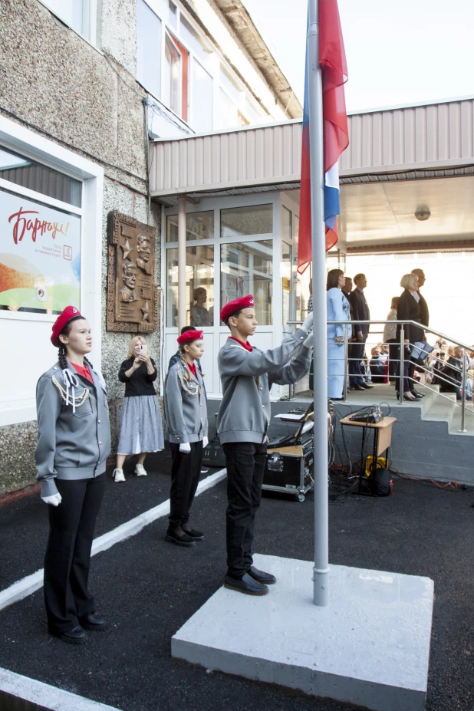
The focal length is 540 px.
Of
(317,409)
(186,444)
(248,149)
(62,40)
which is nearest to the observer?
(317,409)

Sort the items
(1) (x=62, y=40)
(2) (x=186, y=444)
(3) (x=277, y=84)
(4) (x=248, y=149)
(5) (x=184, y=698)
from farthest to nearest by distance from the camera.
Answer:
(3) (x=277, y=84)
(4) (x=248, y=149)
(1) (x=62, y=40)
(2) (x=186, y=444)
(5) (x=184, y=698)

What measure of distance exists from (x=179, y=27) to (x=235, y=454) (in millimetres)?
9767

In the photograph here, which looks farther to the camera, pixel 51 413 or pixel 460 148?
pixel 460 148

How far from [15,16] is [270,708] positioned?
6780 mm

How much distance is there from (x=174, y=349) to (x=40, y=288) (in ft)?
9.70

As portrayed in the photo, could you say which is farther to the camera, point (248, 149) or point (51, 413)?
point (248, 149)

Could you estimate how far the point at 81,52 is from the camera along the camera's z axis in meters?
6.93

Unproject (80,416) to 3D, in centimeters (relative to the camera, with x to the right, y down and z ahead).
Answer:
(-94, 36, 325)

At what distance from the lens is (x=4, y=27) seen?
5.71m

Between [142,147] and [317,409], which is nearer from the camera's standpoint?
[317,409]

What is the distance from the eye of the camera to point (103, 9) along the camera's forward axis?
7.48 meters

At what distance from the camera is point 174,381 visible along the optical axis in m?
4.87

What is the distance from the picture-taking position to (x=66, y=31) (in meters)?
6.65

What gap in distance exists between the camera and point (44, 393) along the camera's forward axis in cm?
313

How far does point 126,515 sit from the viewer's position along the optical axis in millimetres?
5387

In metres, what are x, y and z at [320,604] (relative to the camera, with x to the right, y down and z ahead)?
(0.50, 1.47, 3.20)

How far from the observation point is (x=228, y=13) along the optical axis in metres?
12.0

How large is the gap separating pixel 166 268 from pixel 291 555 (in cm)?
589

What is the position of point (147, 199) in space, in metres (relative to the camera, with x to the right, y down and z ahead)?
(-1.40, -2.44, 8.49)

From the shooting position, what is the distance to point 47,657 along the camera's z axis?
303 cm

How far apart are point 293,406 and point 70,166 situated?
4.41 meters

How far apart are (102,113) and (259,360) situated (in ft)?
18.2
